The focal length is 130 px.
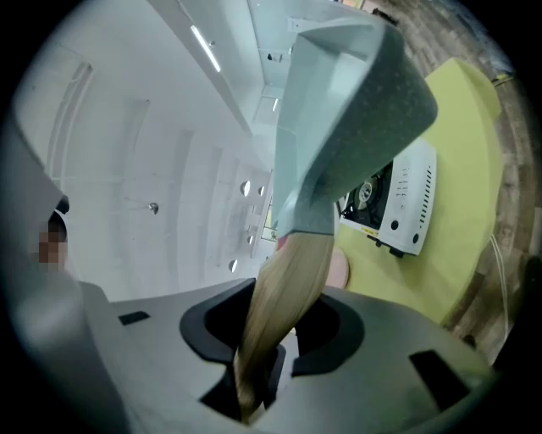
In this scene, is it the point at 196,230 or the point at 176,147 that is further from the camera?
the point at 196,230

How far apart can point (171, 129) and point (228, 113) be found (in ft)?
4.82

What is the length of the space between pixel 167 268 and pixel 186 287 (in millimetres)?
1475

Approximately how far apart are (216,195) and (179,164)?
197.5 centimetres

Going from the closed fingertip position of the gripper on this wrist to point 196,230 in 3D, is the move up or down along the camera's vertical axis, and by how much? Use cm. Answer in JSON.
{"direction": "down", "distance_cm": 52.8}

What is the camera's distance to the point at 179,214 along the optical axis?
119.31 inches

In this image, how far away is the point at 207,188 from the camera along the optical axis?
3982mm

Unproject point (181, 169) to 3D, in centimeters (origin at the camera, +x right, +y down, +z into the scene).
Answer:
(-223.0, -109.3, 271.4)

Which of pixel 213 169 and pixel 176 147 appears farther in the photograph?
pixel 213 169

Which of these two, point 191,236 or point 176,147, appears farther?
point 191,236

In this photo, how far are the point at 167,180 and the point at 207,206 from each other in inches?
76.26

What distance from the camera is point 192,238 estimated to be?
12.500 ft

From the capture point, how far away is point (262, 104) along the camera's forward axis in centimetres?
296.1

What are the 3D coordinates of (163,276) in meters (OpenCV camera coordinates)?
(-2.968, 1.772, 2.694)

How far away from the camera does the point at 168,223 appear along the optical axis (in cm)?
270.9

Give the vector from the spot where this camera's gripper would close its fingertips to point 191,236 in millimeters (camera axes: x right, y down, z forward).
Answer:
(-2587, 736, 3647)

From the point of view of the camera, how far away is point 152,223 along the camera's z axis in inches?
87.23

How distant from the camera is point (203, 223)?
426.3 centimetres

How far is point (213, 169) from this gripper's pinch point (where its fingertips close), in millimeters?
4585

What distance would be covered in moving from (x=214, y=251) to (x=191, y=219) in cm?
212.8

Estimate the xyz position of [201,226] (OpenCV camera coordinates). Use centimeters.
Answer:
(-245.5, 49.4, 420.2)

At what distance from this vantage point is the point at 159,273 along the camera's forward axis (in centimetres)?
253.1

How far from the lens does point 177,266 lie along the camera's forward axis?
3.23m

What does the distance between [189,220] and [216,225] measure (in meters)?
1.60
